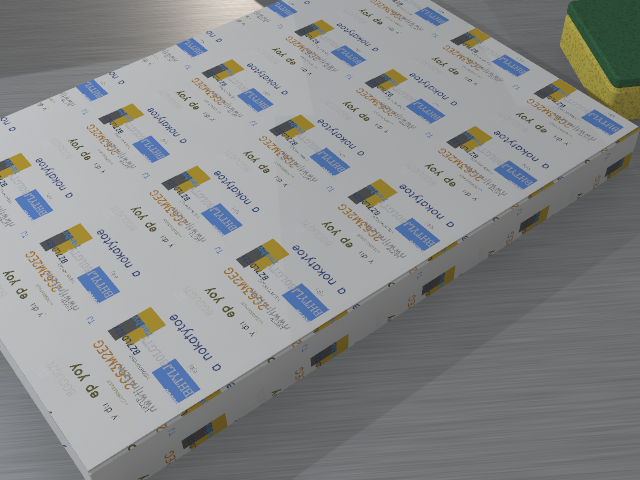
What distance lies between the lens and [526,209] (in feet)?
1.107

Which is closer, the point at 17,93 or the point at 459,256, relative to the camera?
the point at 459,256

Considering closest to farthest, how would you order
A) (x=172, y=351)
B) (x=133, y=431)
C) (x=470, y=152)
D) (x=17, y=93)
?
(x=133, y=431), (x=172, y=351), (x=470, y=152), (x=17, y=93)

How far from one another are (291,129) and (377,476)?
0.491 feet

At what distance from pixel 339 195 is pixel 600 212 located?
10.8 centimetres

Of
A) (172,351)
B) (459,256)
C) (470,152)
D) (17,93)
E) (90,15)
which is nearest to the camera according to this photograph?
(172,351)

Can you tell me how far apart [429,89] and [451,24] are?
52mm

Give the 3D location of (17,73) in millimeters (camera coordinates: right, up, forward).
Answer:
(-146, 80, 428)

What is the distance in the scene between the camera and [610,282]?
13.02 inches

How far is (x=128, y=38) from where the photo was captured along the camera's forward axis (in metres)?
0.447

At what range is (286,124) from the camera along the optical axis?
365mm

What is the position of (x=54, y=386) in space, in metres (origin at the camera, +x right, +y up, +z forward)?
(-0.083, -0.046, 0.277)

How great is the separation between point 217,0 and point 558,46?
178 millimetres

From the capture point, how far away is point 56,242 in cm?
32.1

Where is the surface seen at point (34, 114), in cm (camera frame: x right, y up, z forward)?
(-12.0, 5.3, 37.2)

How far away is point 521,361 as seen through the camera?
0.307m

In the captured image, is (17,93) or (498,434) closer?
(498,434)

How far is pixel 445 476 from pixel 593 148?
0.493 ft

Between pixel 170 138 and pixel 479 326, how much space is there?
0.474ft

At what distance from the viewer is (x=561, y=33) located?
17.50 inches

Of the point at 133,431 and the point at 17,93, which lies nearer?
the point at 133,431

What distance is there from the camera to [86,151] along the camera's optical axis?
355 millimetres

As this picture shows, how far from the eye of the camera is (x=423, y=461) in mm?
281
